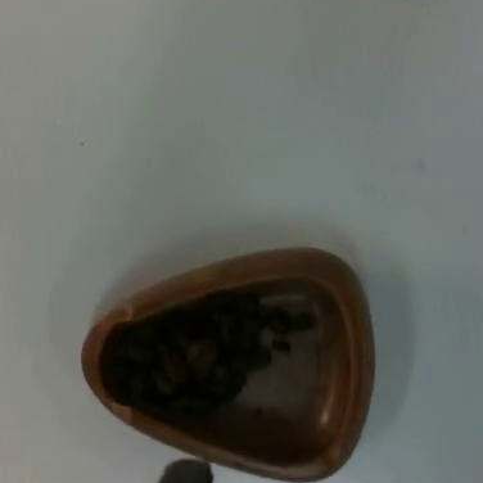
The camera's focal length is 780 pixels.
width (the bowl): 9.5 cm
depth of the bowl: 26.7 cm
